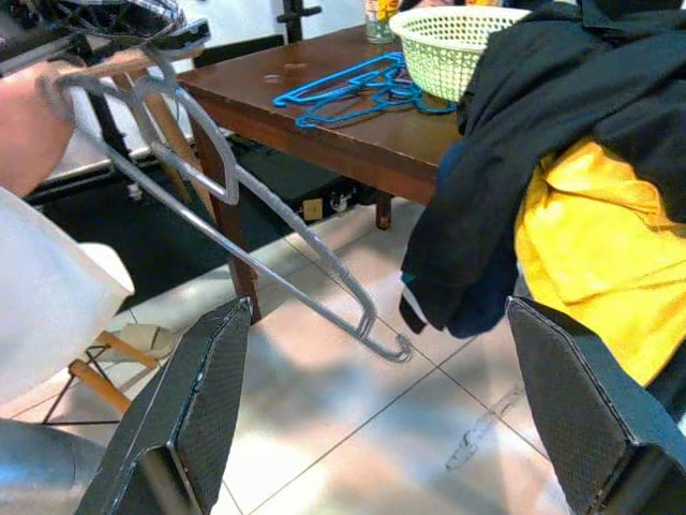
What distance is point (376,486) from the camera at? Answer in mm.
846 mm

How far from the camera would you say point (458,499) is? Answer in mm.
822 mm

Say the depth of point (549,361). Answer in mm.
92 mm

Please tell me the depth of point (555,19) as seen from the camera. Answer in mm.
488 mm

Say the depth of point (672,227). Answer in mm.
341 mm

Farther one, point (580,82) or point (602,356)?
point (580,82)

